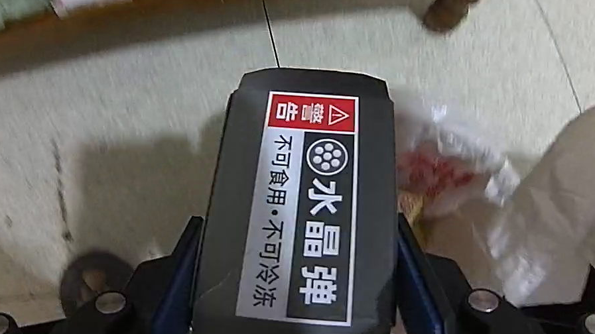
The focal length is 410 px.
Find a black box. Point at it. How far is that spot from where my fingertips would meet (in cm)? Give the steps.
Where the fingertips would meet: at (295, 227), depth ~ 13.1 cm
Black box: at (294, 295), depth ~ 8.8 cm
Ahead = object depth - fingertip depth = 8.8 - 13.1 = -4.3 cm
Right of the fingertips ~ 0.0 cm
Down from the fingertips ~ 0.6 cm
Distance = sqrt(ahead**2 + right**2 + down**2) = sqrt((-4.3)**2 + 0.0**2 + 0.6**2) = 4.3 cm
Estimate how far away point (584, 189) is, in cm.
11.1
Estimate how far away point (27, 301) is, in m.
0.439
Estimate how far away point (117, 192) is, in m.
0.493
